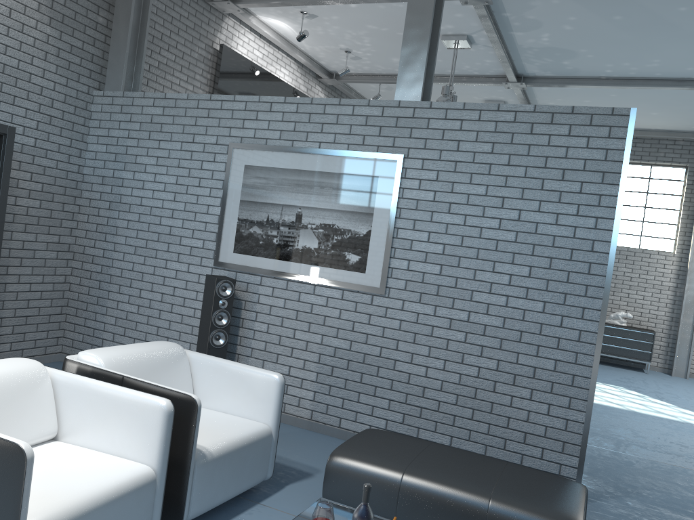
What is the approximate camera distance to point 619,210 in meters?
3.73

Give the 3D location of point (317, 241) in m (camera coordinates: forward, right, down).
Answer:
(4.52, -0.22, -0.14)

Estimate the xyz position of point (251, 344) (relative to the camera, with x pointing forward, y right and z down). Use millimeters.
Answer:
(4742, -751, 671)

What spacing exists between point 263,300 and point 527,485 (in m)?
2.44

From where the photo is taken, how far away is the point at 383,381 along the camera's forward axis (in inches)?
169

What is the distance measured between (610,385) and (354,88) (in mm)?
5994

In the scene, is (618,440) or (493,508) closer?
(493,508)

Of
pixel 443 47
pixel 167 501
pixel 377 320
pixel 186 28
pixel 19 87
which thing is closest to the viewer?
pixel 167 501

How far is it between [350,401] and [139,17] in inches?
157

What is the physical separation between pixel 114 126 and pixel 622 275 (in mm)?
8578

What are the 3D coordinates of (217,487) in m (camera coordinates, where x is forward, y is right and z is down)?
(2.89, -0.62, 1.10)

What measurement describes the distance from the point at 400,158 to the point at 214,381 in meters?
2.00

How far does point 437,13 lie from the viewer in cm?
447

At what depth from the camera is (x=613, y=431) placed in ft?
18.7

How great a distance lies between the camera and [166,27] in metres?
6.21

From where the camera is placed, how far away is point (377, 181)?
435 cm

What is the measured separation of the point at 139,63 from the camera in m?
5.58

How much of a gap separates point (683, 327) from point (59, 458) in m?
9.86

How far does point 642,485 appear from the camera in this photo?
4291mm

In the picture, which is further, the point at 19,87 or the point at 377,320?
the point at 19,87

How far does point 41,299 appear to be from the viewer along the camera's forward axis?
17.3 ft

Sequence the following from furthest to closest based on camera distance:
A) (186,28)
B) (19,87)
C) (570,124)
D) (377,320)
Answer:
(186,28)
(19,87)
(377,320)
(570,124)

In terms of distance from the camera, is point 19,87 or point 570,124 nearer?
point 570,124
